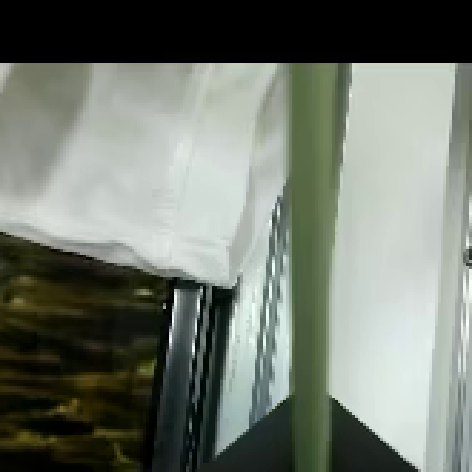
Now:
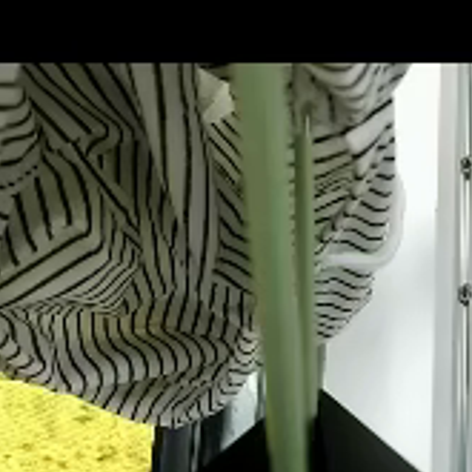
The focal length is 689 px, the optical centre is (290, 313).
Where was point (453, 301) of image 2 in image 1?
[459, 263]
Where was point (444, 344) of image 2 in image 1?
[447, 306]
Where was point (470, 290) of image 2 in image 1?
out of view
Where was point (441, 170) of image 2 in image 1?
[455, 128]
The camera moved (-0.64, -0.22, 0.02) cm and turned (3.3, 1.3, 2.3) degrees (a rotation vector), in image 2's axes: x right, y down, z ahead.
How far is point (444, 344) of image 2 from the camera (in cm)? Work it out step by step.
Match in image 1: (447, 306)
Lens distortion: small
Without the rotation = (447, 306) rotated by (-3.3, -1.3, -2.3) degrees = (431, 340)
Disparity in x = 431 - 444 = -13 px
Pixels from centre = 431 - 290 = 141 px
Depth = (focal length * move right - pixels from centre * move ahead) / disparity = (689 * (-0.64) - 141 * 0.02) / (-13) = (-440.96 - 2.82) / (-13) = -443.78 / (-13) = 34.1 cm
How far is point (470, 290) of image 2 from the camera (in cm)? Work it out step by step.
Match in image 1: out of view, so can't triangulate
Depth by eye: about 34.4 cm
